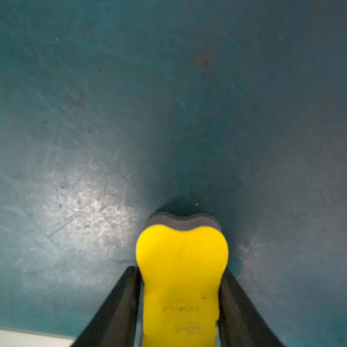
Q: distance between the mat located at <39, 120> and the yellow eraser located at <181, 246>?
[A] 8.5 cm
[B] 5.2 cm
A
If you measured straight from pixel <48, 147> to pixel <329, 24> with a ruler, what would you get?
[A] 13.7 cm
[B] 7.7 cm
A
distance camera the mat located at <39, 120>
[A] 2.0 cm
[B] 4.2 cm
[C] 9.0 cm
C
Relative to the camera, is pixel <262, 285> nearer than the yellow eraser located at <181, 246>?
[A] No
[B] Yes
A
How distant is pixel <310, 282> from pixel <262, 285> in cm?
2.5 cm
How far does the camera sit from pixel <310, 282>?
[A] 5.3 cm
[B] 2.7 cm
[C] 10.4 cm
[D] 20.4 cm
C
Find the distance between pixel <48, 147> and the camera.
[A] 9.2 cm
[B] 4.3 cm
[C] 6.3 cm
A
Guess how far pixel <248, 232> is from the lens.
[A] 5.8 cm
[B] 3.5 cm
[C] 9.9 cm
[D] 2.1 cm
C
